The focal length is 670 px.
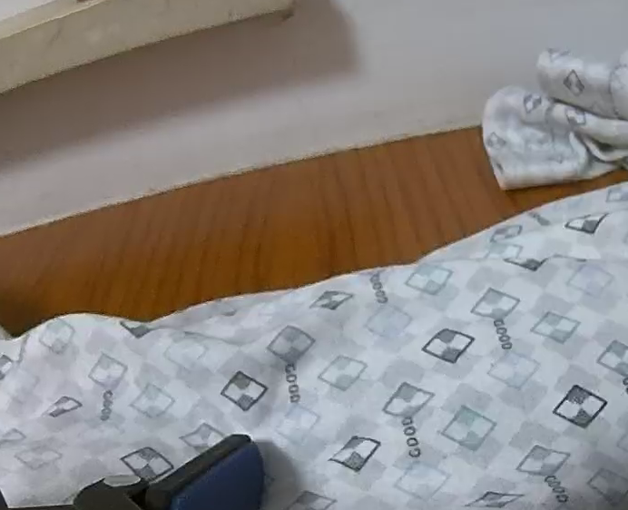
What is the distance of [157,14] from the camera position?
30.7 cm

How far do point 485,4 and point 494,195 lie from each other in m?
0.11

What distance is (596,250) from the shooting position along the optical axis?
179 mm

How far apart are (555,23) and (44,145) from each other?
0.956ft

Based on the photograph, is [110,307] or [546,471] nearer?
[546,471]

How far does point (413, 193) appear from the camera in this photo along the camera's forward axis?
11.93 inches

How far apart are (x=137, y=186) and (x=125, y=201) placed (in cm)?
1.7

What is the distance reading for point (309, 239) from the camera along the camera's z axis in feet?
0.94

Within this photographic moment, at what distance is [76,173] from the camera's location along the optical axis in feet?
1.27

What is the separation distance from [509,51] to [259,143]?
14.3 centimetres

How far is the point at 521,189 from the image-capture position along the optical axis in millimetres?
285

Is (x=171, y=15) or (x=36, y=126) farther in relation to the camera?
(x=36, y=126)

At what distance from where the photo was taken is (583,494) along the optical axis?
5.21 inches

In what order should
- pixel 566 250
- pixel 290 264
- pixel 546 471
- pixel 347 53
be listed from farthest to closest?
pixel 347 53, pixel 290 264, pixel 566 250, pixel 546 471

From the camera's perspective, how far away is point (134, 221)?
13.70 inches

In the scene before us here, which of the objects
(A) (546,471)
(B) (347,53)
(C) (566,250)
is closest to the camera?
(A) (546,471)

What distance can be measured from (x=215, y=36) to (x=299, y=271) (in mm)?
149

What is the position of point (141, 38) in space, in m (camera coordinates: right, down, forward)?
(-0.086, -0.102, 0.312)

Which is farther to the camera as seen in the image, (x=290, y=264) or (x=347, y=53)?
(x=347, y=53)

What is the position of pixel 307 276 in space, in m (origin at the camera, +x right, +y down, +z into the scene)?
(-0.003, 0.008, 0.264)

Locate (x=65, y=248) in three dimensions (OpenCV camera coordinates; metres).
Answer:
(-0.131, -0.005, 0.345)

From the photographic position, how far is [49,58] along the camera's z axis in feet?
1.03
